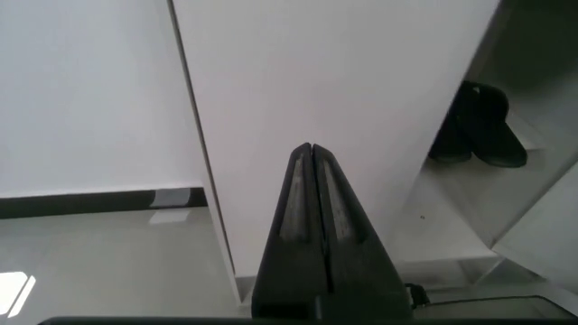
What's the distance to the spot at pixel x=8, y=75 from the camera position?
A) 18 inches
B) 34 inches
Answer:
A)
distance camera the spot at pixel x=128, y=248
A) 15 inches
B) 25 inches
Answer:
B)
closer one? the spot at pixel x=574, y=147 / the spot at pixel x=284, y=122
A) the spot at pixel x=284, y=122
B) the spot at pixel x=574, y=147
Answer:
A)
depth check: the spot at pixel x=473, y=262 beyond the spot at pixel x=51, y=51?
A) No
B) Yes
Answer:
B)
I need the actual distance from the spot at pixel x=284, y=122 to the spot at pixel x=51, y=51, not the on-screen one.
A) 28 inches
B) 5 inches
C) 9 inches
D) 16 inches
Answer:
D)
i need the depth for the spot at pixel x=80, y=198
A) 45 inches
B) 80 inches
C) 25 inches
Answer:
C)
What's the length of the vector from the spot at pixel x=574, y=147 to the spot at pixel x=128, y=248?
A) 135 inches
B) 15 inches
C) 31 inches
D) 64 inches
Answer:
C)
